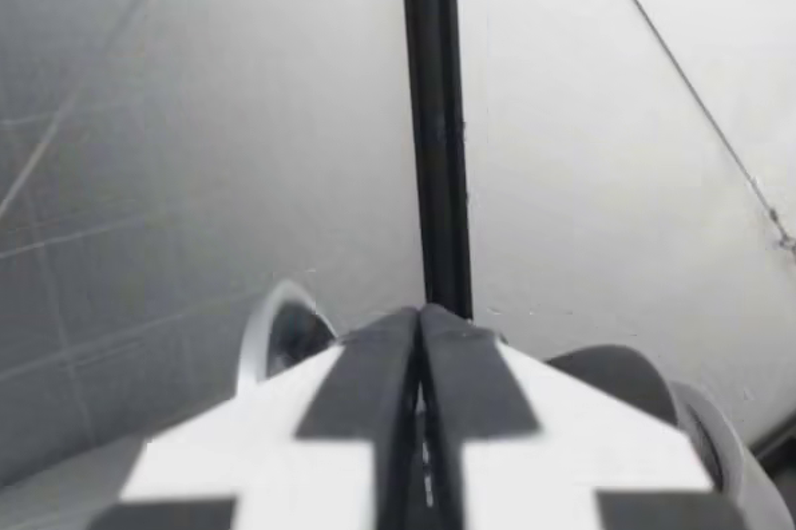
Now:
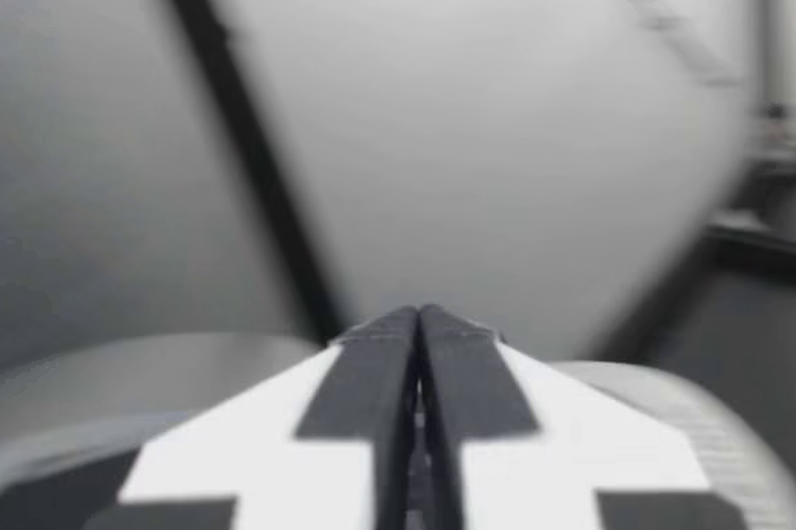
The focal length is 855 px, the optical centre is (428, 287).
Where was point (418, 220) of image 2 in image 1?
[537, 355]
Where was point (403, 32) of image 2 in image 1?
[557, 204]
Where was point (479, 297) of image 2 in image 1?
hidden
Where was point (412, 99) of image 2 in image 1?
[553, 257]
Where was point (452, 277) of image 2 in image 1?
hidden
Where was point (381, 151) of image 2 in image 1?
[522, 293]
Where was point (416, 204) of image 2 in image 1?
[539, 341]
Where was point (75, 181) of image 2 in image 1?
[304, 268]
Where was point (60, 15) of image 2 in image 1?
[327, 146]
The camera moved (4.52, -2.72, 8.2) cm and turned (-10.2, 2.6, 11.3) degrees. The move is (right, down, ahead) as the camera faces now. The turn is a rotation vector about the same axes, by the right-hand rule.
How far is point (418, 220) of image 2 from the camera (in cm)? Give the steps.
Same point in image 1: (537, 355)
Lens distortion: small
Without the rotation = (537, 355) rotated by (10.2, -2.6, -11.3) degrees = (494, 184)
Disparity in x = 494 - 418 = 76 px
Pixels from centre = 494 - 428 = 66 px
Depth = (focal length × move right - pixels from centre × move ahead) / disparity = (855 × 4.52 - 66 × 8.2) / 76 = (3864.6 - 541.2) / 76 = 3323.4 / 76 = 43.7 cm
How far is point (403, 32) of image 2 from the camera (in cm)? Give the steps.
Same point in image 1: (557, 204)
Lens distortion: small
Without the rotation = (557, 204) rotated by (10.2, -2.6, -11.3) degrees = (487, 27)
Disparity in x = 487 - 403 = 84 px
Pixels from centre = 487 - 428 = 59 px
Depth = (focal length × move right - pixels from centre × move ahead) / disparity = (855 × 4.52 - 59 × 8.2) / 84 = (3864.6 - 483.8) / 84 = 3380.8 / 84 = 40.2 cm
